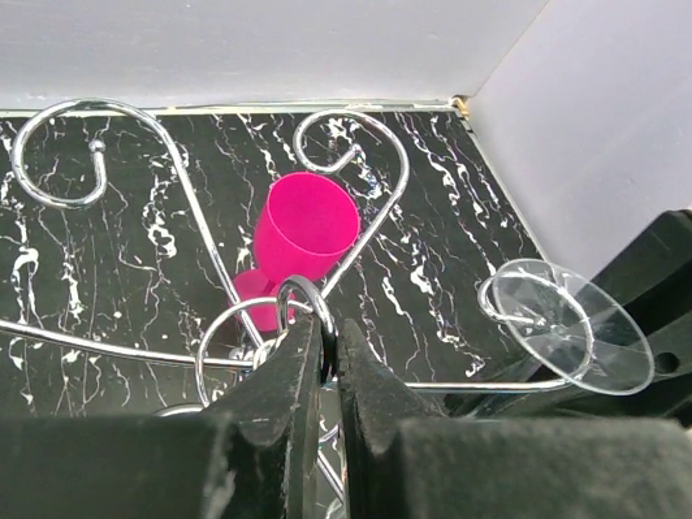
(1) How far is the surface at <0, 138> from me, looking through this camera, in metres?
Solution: Around 0.526 m
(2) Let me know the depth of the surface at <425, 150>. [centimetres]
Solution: Around 79.8 cm
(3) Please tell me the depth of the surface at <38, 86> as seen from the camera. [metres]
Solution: Around 0.559 m
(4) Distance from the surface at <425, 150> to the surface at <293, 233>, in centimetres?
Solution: Around 38.1 cm
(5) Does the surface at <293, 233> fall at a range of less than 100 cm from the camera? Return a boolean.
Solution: True
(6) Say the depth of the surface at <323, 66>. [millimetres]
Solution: Around 722 mm
